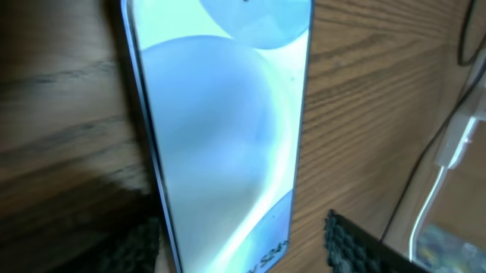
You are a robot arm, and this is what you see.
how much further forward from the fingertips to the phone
Approximately 0.8 cm.

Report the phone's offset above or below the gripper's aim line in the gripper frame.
Up 6.3 cm.

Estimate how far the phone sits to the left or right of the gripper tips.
Left 0.7 cm.

